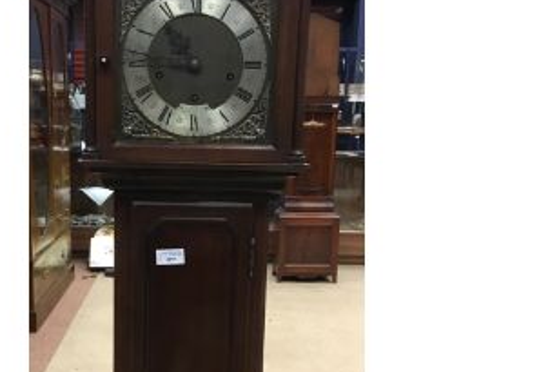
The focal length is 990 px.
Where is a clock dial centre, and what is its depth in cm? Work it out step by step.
Pixel: (195, 60)
Edges: (149, 48), (240, 75)
Size in pixels = sqrt((240 - 149)^2 + (75 - 48)^2) = 95 px
Physical size ≈ 15.3 cm
Distance = focal length * physical size / size in pixels = 990 * 15.3 / 95 = 159.4 cm
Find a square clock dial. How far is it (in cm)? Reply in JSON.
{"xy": [196, 60], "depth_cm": 160.5}
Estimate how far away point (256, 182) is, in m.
1.62
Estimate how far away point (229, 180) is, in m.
1.61
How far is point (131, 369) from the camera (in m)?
1.66
